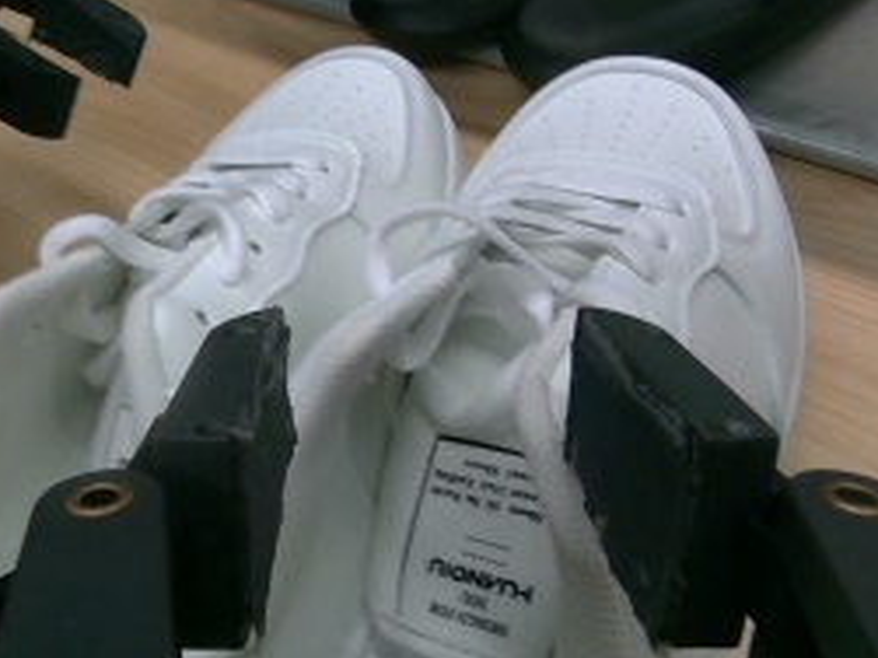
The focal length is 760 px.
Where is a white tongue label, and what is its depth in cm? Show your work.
Location: (480, 558)
Opposite edges: (468, 654), (508, 451)
Size in the image = √((508 − 468)² + (654 − 451)²) = 207 px
Actual size ≈ 4.2 cm
Distance = focal length × actual size ÷ size in the image = 760 × 4.2 ÷ 207 = 15.4 cm
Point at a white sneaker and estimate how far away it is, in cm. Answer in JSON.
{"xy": [243, 239], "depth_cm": 17.7}
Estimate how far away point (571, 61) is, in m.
0.273
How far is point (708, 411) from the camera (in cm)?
7.6
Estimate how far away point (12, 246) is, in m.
0.342
